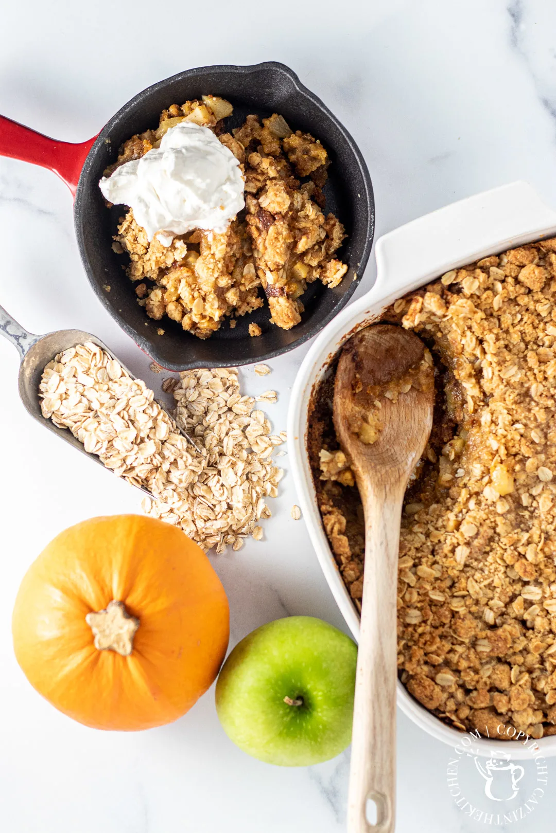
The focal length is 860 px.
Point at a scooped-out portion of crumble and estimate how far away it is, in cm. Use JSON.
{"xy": [250, 239], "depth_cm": 48.9}
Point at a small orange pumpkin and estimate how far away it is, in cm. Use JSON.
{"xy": [121, 623], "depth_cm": 42.9}
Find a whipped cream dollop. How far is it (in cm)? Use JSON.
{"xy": [180, 185], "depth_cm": 44.6}
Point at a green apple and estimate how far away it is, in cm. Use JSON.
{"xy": [289, 691], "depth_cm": 45.3}
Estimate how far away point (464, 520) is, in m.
0.465
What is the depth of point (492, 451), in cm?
46.5
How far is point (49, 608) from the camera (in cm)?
44.4
